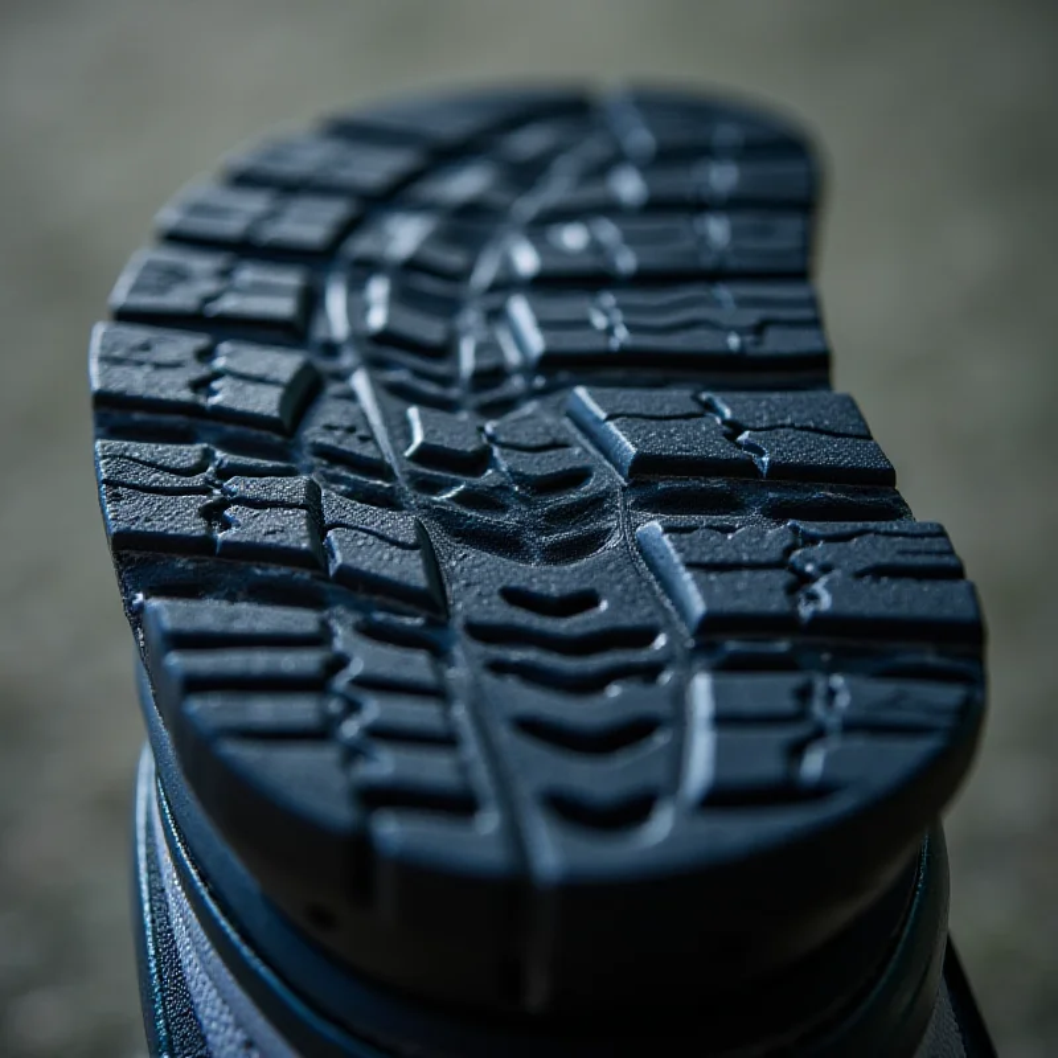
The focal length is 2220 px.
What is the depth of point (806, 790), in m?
0.233
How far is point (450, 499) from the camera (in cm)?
28.7
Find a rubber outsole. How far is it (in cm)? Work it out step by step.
Pixel: (528, 548)
Edge pixels: (303, 138), (759, 977)
Span in pixels = sqrt((759 - 303)^2 + (977 - 138)^2) = 955 px
Actual span: about 11.5 cm
Distance = focal length * actual span / span in pixels = 2220 * 11.5 / 955 = 26.7 cm
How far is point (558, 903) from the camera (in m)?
0.223
